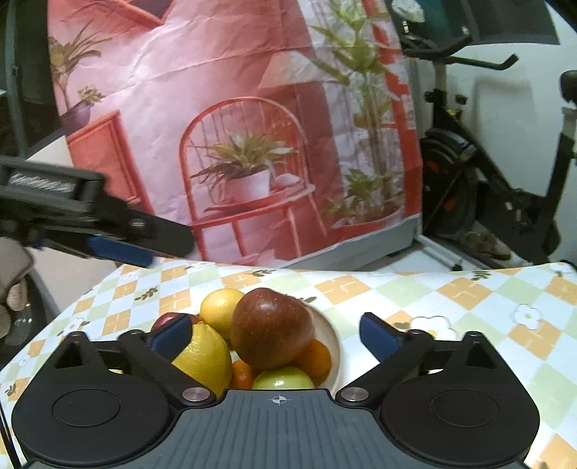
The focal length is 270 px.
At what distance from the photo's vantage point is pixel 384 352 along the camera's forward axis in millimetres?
100

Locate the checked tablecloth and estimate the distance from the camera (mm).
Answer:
(469, 296), 246 mm

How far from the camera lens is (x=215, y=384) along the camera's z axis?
17.7cm

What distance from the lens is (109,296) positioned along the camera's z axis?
455mm

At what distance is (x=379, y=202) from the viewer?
3.244ft

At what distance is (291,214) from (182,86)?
21.89 inches

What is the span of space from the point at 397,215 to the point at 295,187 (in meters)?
0.476

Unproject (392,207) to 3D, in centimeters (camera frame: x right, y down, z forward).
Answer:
(47.6, -18.2, 101.5)

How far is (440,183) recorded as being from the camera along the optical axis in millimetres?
973

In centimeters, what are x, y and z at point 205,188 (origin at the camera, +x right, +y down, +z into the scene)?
(-21.7, -19.7, 79.7)

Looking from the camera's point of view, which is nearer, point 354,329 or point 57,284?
point 354,329

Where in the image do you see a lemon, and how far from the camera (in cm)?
(206, 357), 18.0 cm

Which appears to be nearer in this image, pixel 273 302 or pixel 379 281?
pixel 273 302

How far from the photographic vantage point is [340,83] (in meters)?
0.770

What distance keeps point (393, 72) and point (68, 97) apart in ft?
3.721

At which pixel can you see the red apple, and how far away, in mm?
(272, 332), 174 mm

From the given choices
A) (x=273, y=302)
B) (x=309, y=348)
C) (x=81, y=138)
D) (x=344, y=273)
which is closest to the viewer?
(x=273, y=302)

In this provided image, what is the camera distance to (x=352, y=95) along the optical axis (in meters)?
0.798

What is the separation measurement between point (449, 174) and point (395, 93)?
390mm

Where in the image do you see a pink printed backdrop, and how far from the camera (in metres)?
(252, 144), 0.784 metres

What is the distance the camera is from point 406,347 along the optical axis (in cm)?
7.6
